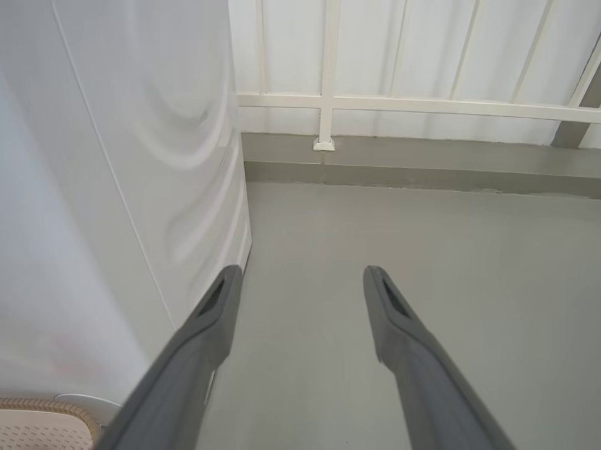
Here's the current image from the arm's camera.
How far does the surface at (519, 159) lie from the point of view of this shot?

0.946m

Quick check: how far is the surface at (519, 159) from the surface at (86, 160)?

1.122m

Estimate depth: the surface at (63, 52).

0.152m

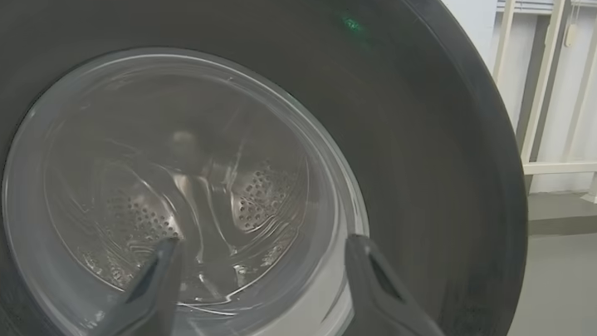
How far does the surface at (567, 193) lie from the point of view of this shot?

1.680m

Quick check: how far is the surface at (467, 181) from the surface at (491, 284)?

0.067m

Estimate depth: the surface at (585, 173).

1.656m

